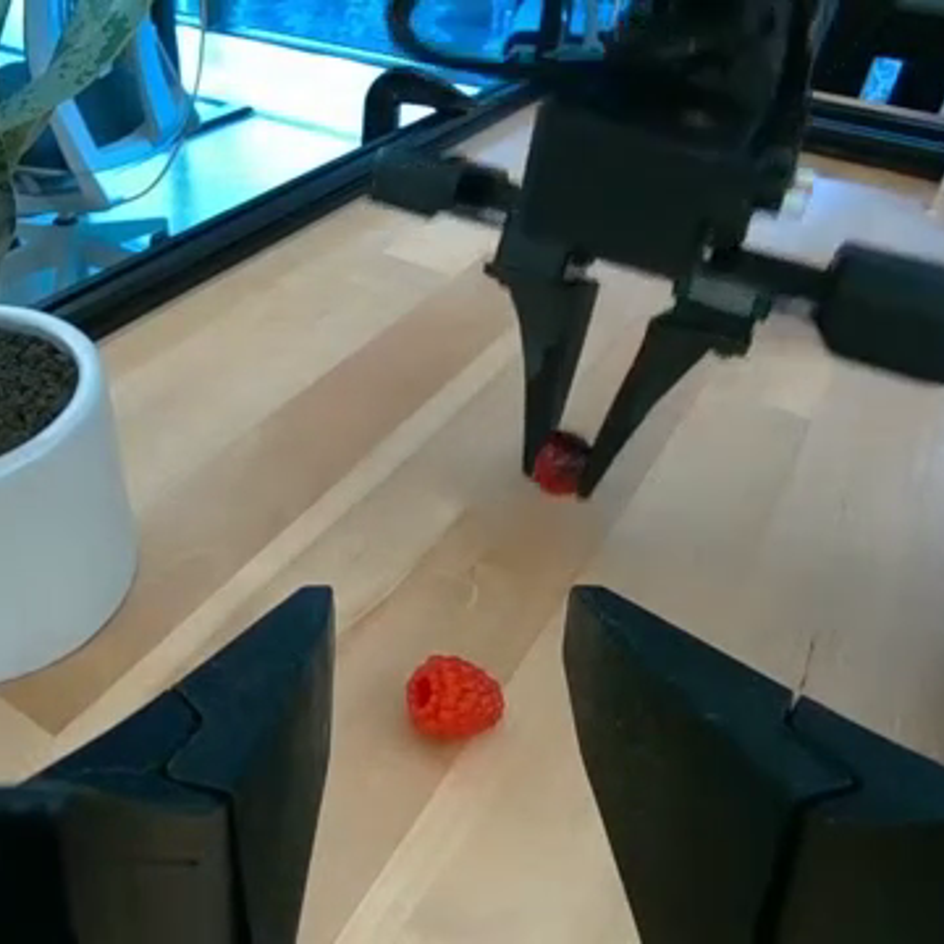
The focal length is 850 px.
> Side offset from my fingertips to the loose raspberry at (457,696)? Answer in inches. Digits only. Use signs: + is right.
0.6
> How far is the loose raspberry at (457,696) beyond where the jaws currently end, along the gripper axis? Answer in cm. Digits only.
10.0
